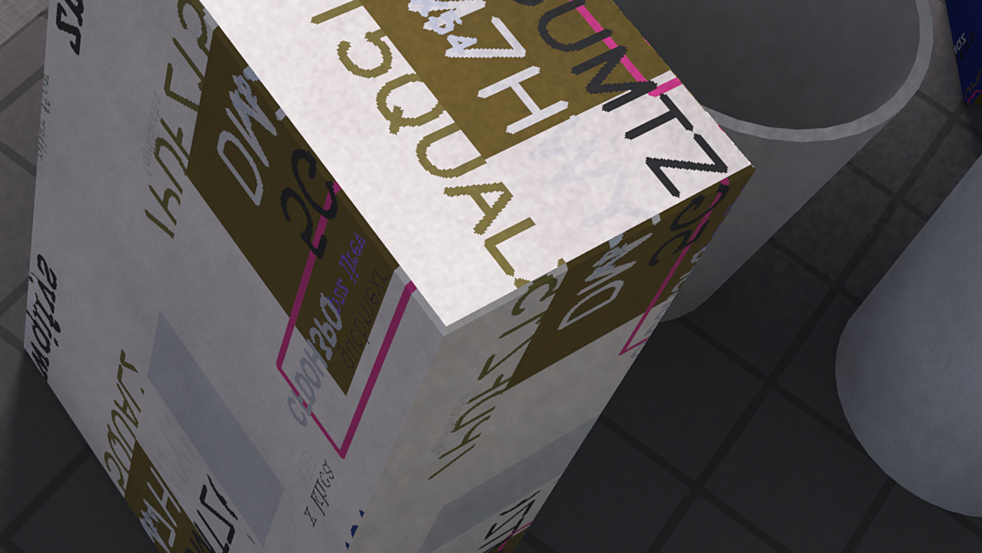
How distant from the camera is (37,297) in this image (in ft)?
1.26

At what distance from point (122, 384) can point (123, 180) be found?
0.200 feet

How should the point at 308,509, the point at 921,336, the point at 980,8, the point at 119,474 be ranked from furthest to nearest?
the point at 980,8
the point at 921,336
the point at 119,474
the point at 308,509

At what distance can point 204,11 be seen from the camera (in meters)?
0.27

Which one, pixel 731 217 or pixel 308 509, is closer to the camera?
pixel 308 509

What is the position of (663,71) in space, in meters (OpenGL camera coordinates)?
(0.026, 0.031, -0.281)

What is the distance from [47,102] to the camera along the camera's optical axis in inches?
13.07

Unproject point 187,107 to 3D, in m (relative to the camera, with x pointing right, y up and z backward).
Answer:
(-0.046, 0.026, -0.284)

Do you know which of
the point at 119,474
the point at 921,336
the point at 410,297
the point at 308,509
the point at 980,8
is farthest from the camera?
the point at 980,8

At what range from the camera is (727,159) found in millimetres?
275

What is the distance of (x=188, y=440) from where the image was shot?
1.140 ft

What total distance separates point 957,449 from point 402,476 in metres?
0.18

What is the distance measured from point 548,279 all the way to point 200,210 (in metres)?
0.07

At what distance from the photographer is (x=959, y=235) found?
402mm

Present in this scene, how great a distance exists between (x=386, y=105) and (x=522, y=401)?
60mm

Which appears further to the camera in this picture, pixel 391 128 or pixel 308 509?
pixel 308 509

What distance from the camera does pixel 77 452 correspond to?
40.0 cm

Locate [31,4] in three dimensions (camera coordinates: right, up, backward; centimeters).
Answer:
(-34.2, 20.3, -138.9)

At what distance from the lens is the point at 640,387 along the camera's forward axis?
1.454 ft

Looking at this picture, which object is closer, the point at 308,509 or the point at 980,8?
the point at 308,509

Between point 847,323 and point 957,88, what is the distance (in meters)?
0.09

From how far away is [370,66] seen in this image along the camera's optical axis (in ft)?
0.88

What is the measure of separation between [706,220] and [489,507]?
89 mm
